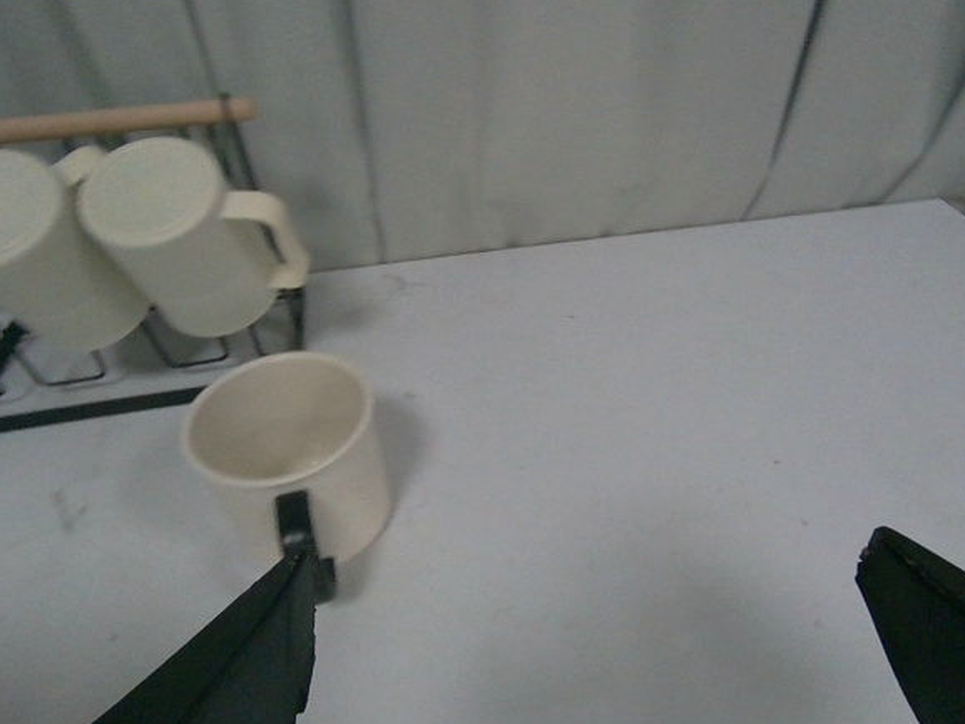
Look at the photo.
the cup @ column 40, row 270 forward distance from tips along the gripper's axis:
265 mm
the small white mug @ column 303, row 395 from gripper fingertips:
317 mm
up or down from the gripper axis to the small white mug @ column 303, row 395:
Down
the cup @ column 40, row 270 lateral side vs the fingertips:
Left
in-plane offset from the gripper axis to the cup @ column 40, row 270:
Left: 259 mm, down: 46 mm
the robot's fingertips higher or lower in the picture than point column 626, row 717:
Higher
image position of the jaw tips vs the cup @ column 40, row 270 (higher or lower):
Lower
